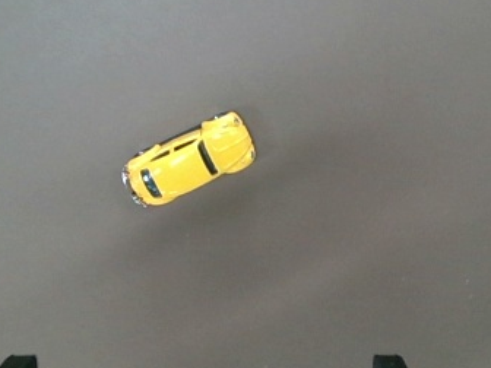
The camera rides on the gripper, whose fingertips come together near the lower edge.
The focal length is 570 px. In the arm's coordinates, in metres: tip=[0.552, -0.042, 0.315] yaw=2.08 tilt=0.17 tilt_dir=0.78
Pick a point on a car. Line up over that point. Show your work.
Car: pixel (189, 159)
Going straight down, the gripper lands at: (211, 136)
Error right in the picture ≈ -0.018 m
Error up in the picture ≈ -0.016 m
Picture right, in the arm's axes = (cos(yaw), sin(yaw)) = (cos(2.08), sin(2.08)) = (-0.487, 0.873)
Picture up, in the arm's axes = (-sin(yaw), cos(yaw)) = (-0.873, -0.487)
Move = error right × picture right + error up × picture up = -0.018 × (-0.487, 0.873) + (-0.016) × (-0.873, -0.487) = (0.023, -0.008) m
Target = tip + move = (0.552, -0.042) + (0.023, -0.008) = (0.575, -0.050) m
Distance to move = √(0.023² + (-0.008)²) = 0.024 m
Lined up to begin with (within 0.02 m)? 0.024 ≥ 0.02, so no
